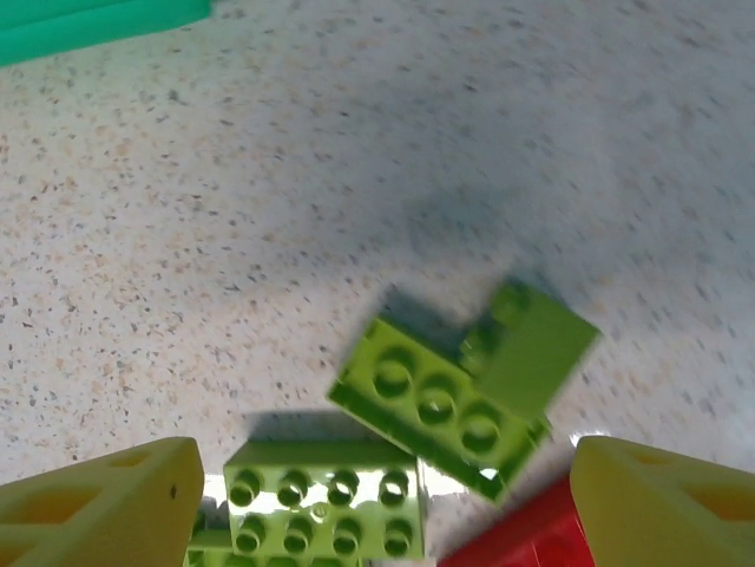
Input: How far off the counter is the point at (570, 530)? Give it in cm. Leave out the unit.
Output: 1.7
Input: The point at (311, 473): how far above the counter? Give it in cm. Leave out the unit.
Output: 1.9
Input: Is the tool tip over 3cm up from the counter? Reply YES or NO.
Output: YES
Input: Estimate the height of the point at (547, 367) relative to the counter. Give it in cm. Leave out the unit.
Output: 3.1
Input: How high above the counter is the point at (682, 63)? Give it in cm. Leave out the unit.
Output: 0.0
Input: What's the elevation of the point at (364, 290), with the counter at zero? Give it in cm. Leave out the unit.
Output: 0.0
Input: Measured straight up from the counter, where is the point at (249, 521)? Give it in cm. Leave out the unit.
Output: 2.0
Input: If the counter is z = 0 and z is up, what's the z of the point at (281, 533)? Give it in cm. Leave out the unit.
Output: 2.0
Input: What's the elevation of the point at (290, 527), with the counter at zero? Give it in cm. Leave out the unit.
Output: 2.2
